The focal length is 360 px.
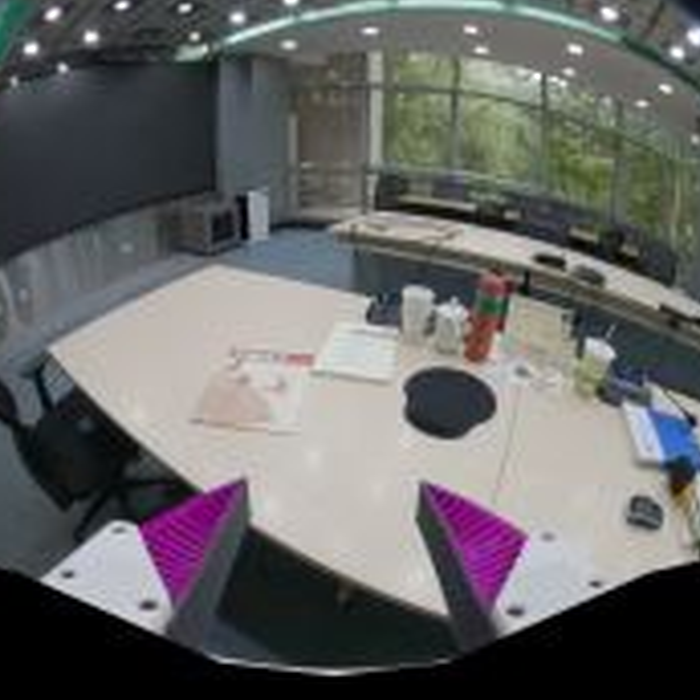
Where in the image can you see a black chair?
(22, 429)

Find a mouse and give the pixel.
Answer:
[645,514]

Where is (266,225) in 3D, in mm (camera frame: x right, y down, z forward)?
(-1164, -1758, 4729)

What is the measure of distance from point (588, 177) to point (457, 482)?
548.4cm

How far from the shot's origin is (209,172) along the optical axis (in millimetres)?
4266

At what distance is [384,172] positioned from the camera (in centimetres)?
504.5

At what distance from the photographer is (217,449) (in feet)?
2.00

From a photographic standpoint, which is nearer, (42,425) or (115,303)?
(42,425)

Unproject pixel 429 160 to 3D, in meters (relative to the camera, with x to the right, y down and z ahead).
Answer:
(1.234, -2.876, 4.790)

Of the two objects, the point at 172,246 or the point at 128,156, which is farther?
the point at 172,246

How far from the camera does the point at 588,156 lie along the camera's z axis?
3.72m

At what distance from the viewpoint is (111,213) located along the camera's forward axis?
3.27m

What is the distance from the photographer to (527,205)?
404.4cm

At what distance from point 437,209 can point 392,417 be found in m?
3.38

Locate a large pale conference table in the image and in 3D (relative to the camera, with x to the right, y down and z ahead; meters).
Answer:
(286, 470), at (-0.107, 0.206, 0.581)

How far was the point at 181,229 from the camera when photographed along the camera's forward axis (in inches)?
167.45

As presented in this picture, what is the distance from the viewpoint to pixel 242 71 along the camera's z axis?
12.142ft

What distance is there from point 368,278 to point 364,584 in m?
2.31

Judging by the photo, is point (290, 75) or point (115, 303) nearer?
point (115, 303)

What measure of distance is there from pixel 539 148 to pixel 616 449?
16.905ft
